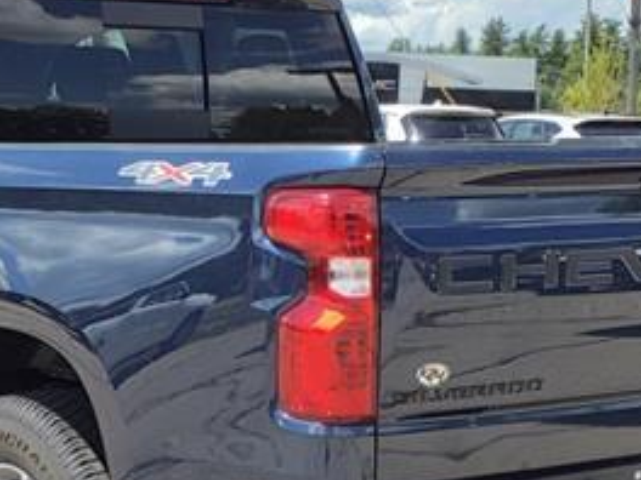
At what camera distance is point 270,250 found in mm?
3258

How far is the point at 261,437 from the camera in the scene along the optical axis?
3269mm

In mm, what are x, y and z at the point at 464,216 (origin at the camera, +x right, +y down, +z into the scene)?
(283, -44, 3329)

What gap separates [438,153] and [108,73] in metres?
1.97

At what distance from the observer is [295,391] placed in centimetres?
322

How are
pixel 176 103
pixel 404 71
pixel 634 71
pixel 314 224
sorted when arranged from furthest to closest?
pixel 404 71, pixel 634 71, pixel 176 103, pixel 314 224

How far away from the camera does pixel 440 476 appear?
3.33 meters

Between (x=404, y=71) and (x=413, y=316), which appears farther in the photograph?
(x=404, y=71)

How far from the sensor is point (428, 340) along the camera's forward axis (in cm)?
328

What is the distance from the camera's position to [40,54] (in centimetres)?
489

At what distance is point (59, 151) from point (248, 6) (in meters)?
1.72

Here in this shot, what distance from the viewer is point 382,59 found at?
52384 millimetres

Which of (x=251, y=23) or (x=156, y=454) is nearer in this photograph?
(x=156, y=454)

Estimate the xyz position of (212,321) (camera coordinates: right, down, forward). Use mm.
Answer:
(-217, 163, 3345)

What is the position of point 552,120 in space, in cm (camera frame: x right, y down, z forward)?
(278, -144, 2051)

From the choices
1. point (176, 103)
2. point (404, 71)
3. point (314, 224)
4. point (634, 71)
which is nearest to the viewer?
point (314, 224)

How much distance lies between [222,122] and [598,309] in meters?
2.04

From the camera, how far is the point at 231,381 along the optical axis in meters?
3.31

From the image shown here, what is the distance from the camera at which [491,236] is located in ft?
11.0

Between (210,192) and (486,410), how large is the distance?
71 centimetres

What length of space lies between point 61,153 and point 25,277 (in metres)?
0.30

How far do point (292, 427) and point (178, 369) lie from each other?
1.06 ft

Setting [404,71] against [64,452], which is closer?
[64,452]
